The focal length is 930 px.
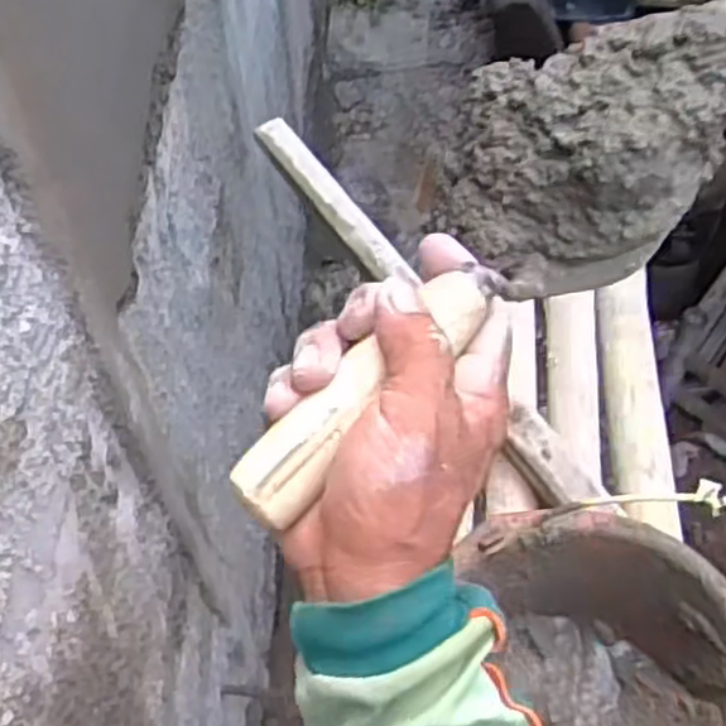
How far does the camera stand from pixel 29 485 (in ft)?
3.727

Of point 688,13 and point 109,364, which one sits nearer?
point 688,13

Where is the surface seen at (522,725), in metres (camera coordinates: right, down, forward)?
(0.060, 0.137, 0.359)

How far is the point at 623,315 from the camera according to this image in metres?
1.141

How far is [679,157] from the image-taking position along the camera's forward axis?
0.377 m

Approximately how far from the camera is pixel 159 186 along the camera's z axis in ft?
5.578

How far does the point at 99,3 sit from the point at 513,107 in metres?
1.067

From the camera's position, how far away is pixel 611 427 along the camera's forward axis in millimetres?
1073

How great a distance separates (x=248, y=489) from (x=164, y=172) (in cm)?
148.3

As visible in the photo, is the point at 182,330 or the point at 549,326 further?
the point at 182,330

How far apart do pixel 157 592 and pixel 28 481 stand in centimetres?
66.3

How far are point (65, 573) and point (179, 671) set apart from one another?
2.167 feet

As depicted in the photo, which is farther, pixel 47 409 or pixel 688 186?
pixel 47 409

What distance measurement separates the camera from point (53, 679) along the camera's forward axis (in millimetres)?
1228

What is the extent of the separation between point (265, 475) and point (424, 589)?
73mm

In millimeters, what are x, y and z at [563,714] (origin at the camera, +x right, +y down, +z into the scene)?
(179, 313, 845)

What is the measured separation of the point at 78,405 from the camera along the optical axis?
130.4cm

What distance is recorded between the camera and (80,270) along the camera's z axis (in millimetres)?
1252

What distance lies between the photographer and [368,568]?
33.9 cm

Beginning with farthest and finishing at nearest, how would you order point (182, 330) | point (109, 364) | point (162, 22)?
1. point (182, 330)
2. point (162, 22)
3. point (109, 364)

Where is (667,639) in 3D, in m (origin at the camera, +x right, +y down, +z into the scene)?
(0.258, 0.234, 0.799)

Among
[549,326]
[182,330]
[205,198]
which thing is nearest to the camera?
[549,326]

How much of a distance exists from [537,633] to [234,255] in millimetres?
1771
